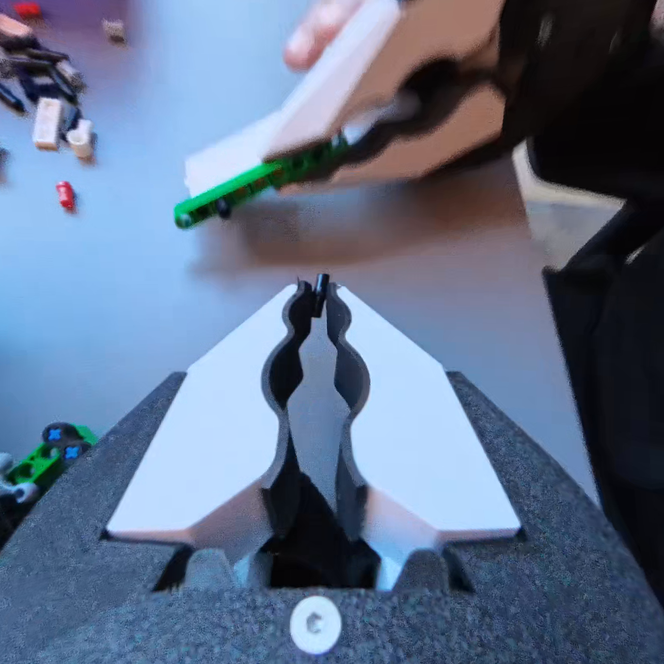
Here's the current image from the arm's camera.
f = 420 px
the spot at <388, 10> farther than the spot at <292, 476> by	5.3 centimetres
the spot at <652, 240> behind the spot at <416, 273> (depth)	8.9 centimetres
camera depth of the spot at <119, 196>	17.9 centimetres
the spot at <370, 233> depth from viewpoint	20.3 centimetres
3D distance between the spot at <388, 10> and the spot at <189, 175>	9.2 centimetres
measured depth of the spot at <189, 175>	16.8 centimetres
line length the spot at <292, 476> to the spot at <416, 273>	14.1 centimetres
